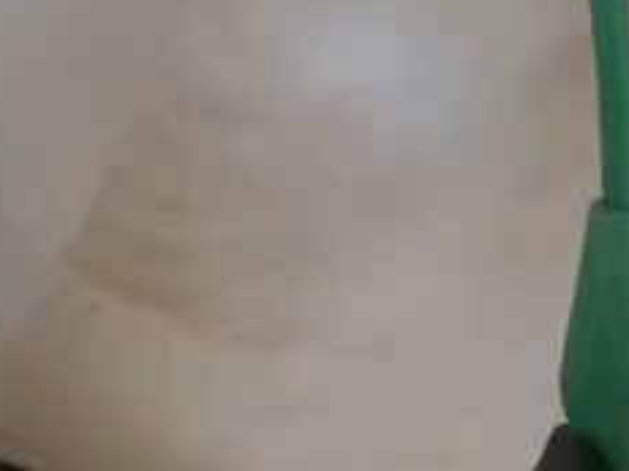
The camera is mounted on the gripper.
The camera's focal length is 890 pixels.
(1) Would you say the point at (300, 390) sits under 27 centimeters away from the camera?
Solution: Yes.
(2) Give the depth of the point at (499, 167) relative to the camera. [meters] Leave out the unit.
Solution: 0.143
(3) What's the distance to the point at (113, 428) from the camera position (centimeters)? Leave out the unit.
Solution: 19.9
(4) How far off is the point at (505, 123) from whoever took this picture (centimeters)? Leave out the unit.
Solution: 13.8
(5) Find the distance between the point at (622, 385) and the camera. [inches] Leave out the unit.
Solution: 3.7
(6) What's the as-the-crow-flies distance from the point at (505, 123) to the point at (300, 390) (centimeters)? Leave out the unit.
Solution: 7.3
